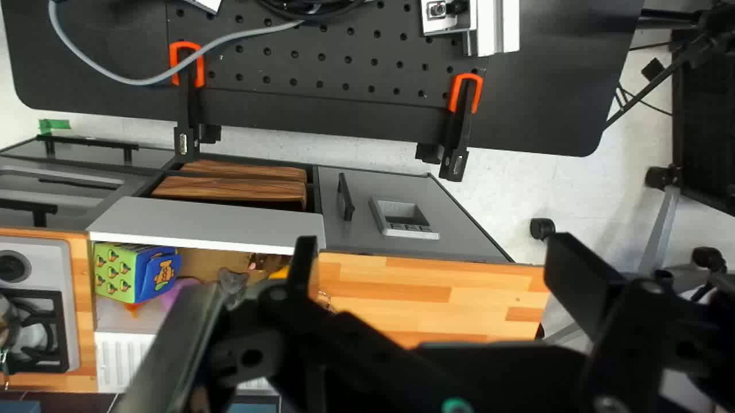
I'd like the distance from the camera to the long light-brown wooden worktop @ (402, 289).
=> The camera is 68 cm from the long light-brown wooden worktop @ (402, 289).
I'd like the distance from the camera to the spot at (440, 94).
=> The camera is 54 cm from the spot at (440, 94).
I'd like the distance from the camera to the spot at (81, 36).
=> The camera is 50 cm from the spot at (81, 36).
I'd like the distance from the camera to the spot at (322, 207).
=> The camera is 84 cm from the spot at (322, 207).
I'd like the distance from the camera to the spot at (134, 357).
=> The camera is 67 cm from the spot at (134, 357).
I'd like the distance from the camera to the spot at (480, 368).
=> The camera is 9 cm from the spot at (480, 368).
